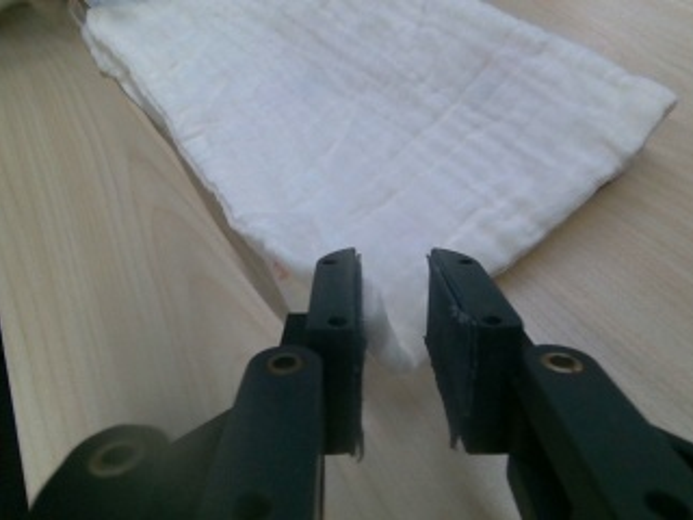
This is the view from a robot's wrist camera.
I want to know how far the cloth @ (382,107) is from the camera.
A: 31 centimeters B: 10 centimeters C: 18 centimeters
Answer: C: 18 centimeters
Pixel (665,280) and pixel (384,85): which is further from the camera?
A: pixel (384,85) B: pixel (665,280)
Answer: A: pixel (384,85)
Tell me how much more distant pixel (260,59) is than pixel (247,401).
A: 5 centimeters B: 27 centimeters C: 16 centimeters D: 9 centimeters
Answer: C: 16 centimeters
Please tell me whether pixel (438,451) or pixel (40,74) is farther from the camera.
A: pixel (438,451) B: pixel (40,74)
Answer: B: pixel (40,74)
How far is the cloth @ (382,107) located from pixel (260,59)?
A: 7 centimeters B: 10 centimeters
Answer: A: 7 centimeters
